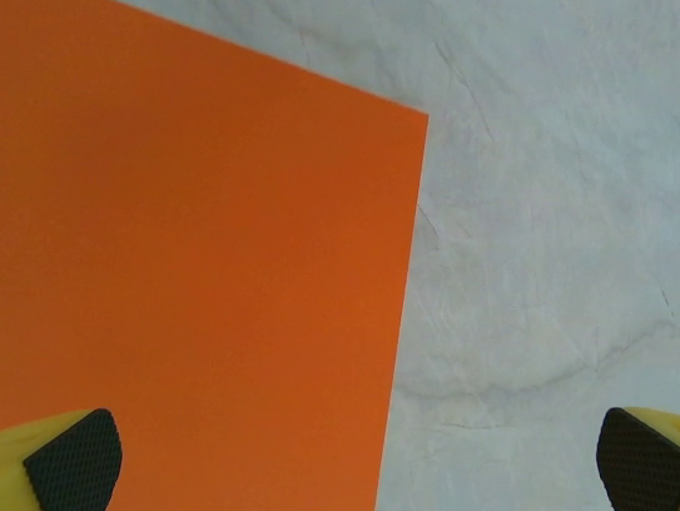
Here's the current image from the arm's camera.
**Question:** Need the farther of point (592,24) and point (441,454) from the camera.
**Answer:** point (592,24)

